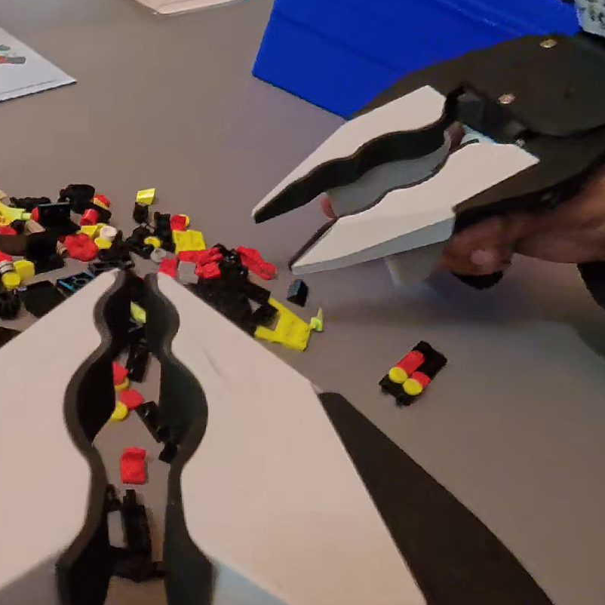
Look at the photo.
the surface at 323,219 vs the surface at 173,318 nearer: surface at 173,318
closest to lens, the surface at 89,463 or the surface at 119,96: surface at 89,463
nearest to cam (the surface at 291,431|the surface at 164,120): surface at 291,431
distance camera to the surface at 209,373 (millimetres): 98
the surface at 209,373–the surface at 89,463 distance (millimetres): 27
